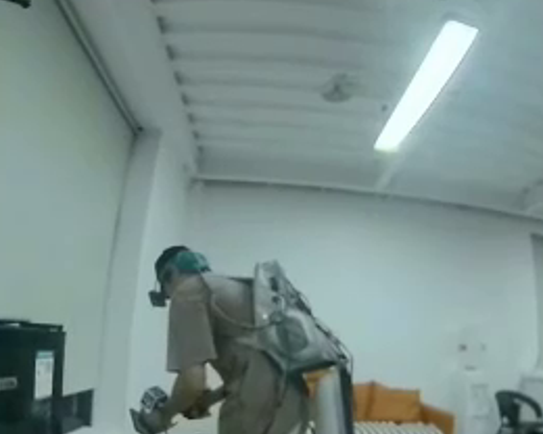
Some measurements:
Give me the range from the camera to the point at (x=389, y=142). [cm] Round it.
about 239 centimetres

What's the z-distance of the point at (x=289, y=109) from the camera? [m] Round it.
about 2.77 metres

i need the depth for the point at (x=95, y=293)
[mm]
about 1814 millimetres

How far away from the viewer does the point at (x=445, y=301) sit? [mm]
about 3083 millimetres

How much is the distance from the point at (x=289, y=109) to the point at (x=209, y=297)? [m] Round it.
about 2.18 metres

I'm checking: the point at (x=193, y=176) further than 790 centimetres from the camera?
no

